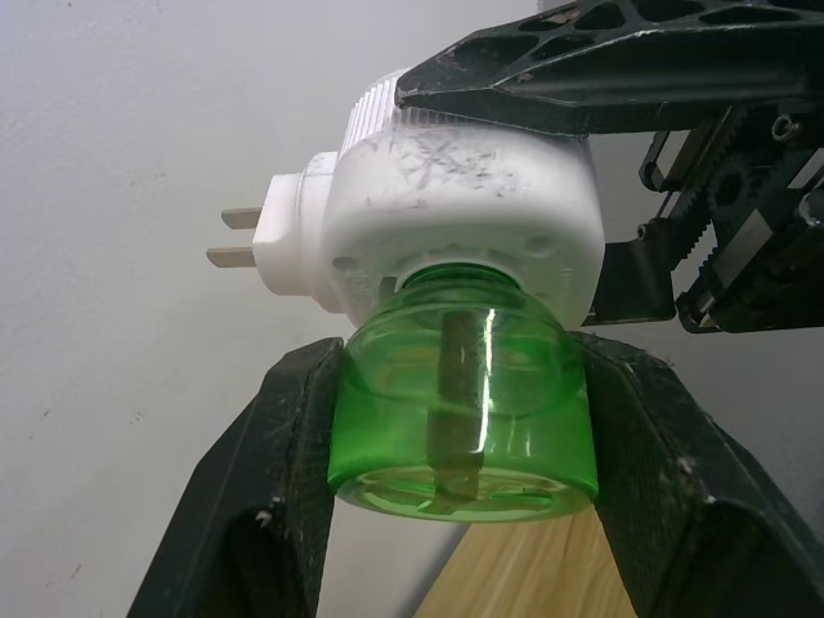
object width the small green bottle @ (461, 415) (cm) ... 3.8
